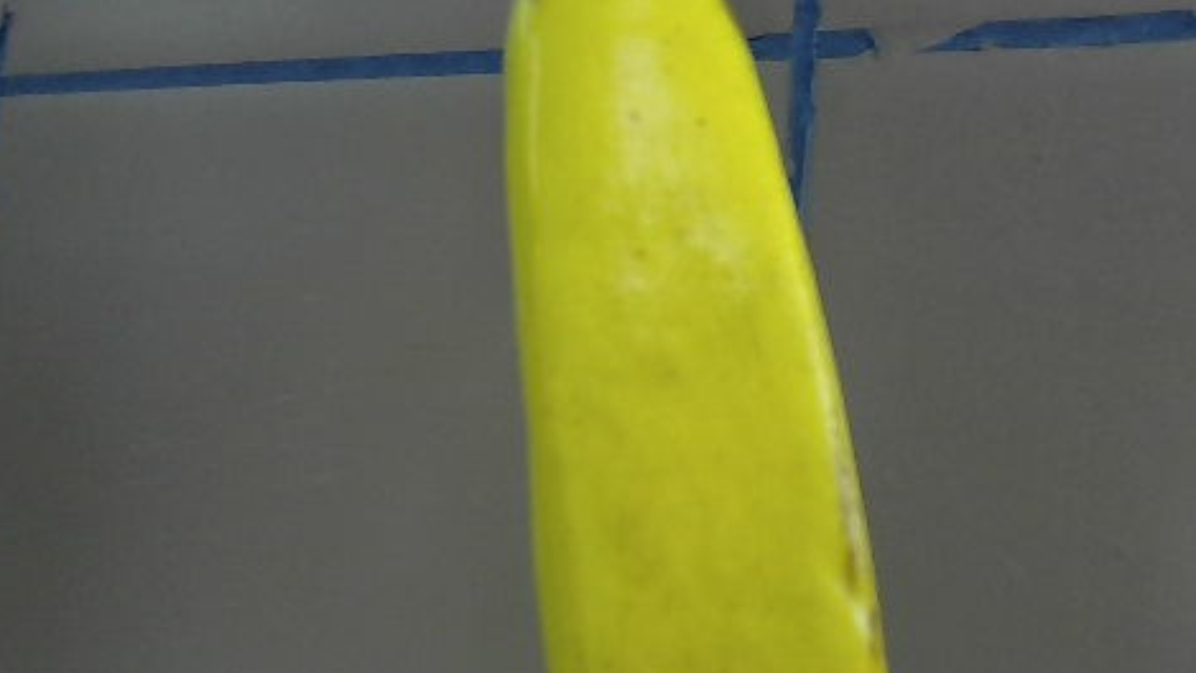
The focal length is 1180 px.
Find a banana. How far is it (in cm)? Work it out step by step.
Position in the image: (700, 531)
Opposite edges: (529, 431), (840, 390)
Size in the image = √((840 - 529)² + (431 - 390)²) = 314 px
Real size ≈ 3.4 cm
Depth = focal length × real size / size in the image = 1180 × 3.4 / 314 = 12.8 cm
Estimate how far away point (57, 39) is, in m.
0.558
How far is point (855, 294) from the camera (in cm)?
40.0
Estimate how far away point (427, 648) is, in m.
0.441
